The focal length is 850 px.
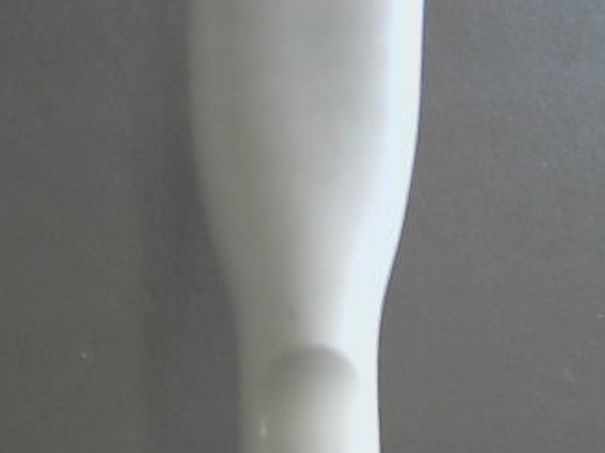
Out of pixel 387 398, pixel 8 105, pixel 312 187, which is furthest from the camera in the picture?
pixel 387 398

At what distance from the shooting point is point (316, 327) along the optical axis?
0.126 metres

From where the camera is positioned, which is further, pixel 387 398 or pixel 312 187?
pixel 387 398

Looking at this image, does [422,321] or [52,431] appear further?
[422,321]

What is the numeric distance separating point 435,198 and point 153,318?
0.116m

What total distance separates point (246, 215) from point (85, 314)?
0.636 ft

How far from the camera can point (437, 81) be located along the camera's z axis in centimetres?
32.7

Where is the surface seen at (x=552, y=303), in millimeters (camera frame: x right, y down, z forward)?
(97, 30, 340)

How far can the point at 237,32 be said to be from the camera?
133 mm

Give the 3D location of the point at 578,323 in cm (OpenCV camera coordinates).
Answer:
(10.8, 3.9, 34.3)

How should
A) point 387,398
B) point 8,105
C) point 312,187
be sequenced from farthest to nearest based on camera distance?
point 387,398 → point 8,105 → point 312,187

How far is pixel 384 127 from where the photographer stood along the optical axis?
0.438ft

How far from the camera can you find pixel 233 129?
0.433ft

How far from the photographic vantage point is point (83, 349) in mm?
307

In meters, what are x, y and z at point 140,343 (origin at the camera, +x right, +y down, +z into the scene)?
(-0.061, 0.044, 0.311)

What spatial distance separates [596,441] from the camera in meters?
0.347

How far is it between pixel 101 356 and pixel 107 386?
0.011 metres

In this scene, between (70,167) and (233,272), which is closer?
(233,272)

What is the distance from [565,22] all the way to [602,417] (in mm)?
155

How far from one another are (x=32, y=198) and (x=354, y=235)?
0.663 ft

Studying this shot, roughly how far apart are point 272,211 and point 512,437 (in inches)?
9.63

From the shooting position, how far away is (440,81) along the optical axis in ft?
1.075

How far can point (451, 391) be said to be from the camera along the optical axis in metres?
0.335
